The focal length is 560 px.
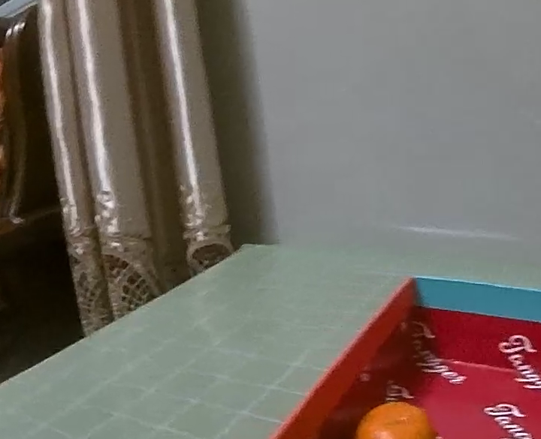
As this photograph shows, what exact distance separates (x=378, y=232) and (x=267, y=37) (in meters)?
0.288

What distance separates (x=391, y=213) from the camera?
0.671 m

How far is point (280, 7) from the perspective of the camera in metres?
0.689

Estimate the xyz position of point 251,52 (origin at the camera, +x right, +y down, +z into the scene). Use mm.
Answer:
(-23, -223, 726)

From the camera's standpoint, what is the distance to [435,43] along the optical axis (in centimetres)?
59.6

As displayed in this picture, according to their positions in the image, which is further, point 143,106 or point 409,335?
point 143,106

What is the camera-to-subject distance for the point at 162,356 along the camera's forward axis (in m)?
0.414

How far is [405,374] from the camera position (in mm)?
346

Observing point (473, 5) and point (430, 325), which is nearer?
point (430, 325)

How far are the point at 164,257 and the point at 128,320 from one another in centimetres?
27.4

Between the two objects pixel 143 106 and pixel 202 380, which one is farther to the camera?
pixel 143 106

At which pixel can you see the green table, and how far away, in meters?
[127, 389], 0.370 meters

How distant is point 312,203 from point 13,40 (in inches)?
20.27

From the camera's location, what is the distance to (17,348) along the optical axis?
749 mm

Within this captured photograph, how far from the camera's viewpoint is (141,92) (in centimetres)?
70.5

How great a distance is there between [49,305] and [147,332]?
1.241 feet

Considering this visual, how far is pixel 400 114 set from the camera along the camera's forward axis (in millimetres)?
639

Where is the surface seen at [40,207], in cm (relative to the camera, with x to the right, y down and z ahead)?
(-33.5, -2.7, 78.1)
